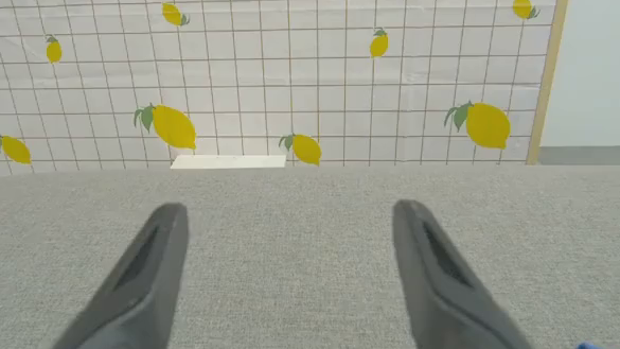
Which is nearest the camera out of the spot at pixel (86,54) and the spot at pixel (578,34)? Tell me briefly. Closer: the spot at pixel (86,54)
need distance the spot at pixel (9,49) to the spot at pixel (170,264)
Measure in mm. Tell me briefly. approx 1031 mm
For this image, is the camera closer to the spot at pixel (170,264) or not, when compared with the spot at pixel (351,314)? yep
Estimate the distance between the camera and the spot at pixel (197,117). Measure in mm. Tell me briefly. Looks like 992 mm.
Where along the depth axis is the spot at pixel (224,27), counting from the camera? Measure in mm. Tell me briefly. 910 mm or so.
